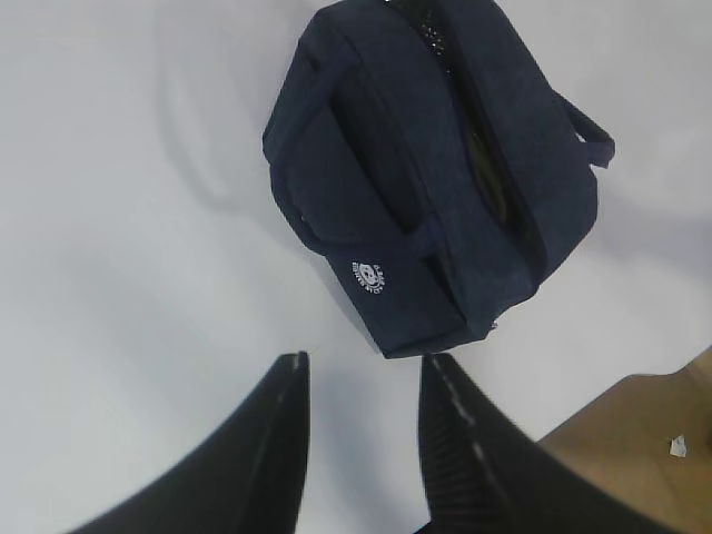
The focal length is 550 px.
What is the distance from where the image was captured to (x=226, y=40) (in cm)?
49.9

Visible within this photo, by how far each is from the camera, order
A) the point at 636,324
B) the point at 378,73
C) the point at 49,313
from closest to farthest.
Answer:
1. the point at 378,73
2. the point at 49,313
3. the point at 636,324

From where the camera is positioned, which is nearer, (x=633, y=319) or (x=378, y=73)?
(x=378, y=73)

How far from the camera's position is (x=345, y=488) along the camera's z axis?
43.2 centimetres

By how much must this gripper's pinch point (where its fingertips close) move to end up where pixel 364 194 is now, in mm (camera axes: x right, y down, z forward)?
(2, -69, 215)

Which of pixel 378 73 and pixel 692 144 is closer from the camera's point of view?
pixel 378 73

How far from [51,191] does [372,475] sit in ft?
1.113

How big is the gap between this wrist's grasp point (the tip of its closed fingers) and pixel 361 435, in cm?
34.6

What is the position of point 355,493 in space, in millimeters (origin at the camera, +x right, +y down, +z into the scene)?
(-1, 193, 433)

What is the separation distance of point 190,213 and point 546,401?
0.352 m

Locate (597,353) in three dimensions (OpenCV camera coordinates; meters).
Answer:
(0.227, 0.098, 0.517)

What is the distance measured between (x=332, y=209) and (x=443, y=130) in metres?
0.089

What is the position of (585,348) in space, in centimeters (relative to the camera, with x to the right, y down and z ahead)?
(21.5, 9.4, 51.5)

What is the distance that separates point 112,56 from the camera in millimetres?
474

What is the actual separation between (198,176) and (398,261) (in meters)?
0.216

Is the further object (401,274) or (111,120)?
(111,120)

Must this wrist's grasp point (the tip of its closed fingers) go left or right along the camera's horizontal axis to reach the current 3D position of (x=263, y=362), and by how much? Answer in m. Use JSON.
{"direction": "left", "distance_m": 0.077}

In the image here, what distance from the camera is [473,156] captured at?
0.323 meters

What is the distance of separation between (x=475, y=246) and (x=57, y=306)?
0.312 meters

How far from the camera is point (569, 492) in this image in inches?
2.76

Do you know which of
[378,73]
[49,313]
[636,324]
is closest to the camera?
[378,73]

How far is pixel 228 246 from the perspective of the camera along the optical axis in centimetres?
45.7

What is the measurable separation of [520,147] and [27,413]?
0.381m

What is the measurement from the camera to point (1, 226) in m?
0.420

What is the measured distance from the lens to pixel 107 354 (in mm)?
414

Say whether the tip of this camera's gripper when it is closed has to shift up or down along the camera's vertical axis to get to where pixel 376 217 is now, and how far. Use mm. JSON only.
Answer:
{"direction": "up", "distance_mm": 55}

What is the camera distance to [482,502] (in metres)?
0.072
